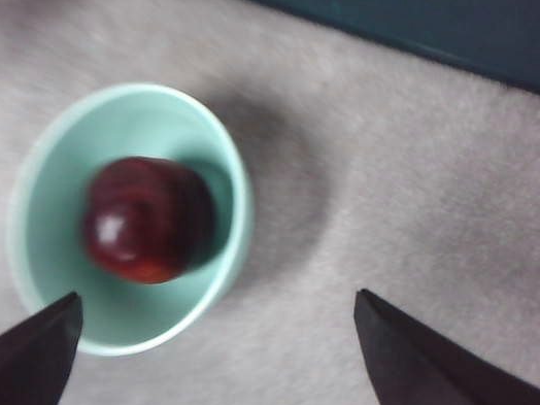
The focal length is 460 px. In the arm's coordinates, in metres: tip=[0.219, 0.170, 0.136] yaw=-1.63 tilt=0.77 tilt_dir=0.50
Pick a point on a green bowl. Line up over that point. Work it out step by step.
Green bowl: pixel (122, 121)
Going straight down, the gripper lands at: (324, 312)
Error right in the picture ~ -0.091 m
Error up in the picture ~ 0.095 m
Picture right, in the arm's axes = (cos(yaw), sin(yaw)) = (cos(-1.63), sin(-1.63)) = (-0.059, -0.998)
Picture up, in the arm's axes = (-sin(yaw), cos(yaw)) = (0.998, -0.059)
Move = error right * picture right + error up * picture up = -0.091 * (-0.059, -0.998) + 0.095 * (0.998, -0.059) = (0.100, 0.085) m
Target = tip + move = (0.219, 0.170) + (0.100, 0.085) = (0.319, 0.255) m
Length of the move = sqrt(0.100**2 + 0.085**2) = 0.131 m
Already lined up (within 0.02 m)? 0.131 >= 0.02, so no
